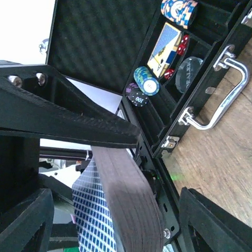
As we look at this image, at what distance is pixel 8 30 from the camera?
443 mm

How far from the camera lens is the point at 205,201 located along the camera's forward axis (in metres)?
0.08

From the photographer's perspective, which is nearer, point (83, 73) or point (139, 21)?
point (139, 21)

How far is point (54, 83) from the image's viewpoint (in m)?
0.12

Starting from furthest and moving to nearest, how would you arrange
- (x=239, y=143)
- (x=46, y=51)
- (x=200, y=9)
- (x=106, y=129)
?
1. (x=46, y=51)
2. (x=200, y=9)
3. (x=239, y=143)
4. (x=106, y=129)

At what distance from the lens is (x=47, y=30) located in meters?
0.46

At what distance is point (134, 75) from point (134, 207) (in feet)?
1.41

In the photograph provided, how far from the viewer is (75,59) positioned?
0.48 metres

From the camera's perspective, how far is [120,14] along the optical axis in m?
0.43

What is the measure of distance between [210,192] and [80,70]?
380 millimetres

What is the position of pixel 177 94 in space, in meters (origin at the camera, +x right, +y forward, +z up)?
(0.090, 0.368, 0.056)

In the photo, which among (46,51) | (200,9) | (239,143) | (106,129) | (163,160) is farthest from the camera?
(46,51)

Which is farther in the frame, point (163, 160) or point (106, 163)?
point (163, 160)

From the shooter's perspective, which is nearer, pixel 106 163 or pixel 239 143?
pixel 106 163

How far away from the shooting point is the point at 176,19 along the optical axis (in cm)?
35.6

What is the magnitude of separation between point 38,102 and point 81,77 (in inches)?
17.36

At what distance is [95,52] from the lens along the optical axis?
47.1cm

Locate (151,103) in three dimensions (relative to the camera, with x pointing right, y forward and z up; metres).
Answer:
(0.051, 0.429, 0.046)

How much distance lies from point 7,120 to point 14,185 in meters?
0.07

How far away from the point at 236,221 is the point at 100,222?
0.06m

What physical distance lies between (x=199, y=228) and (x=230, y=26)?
0.26 metres

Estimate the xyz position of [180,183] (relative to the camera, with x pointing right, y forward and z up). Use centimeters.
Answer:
(9.1, 35.2, -9.7)

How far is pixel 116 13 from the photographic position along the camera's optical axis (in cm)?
42.6
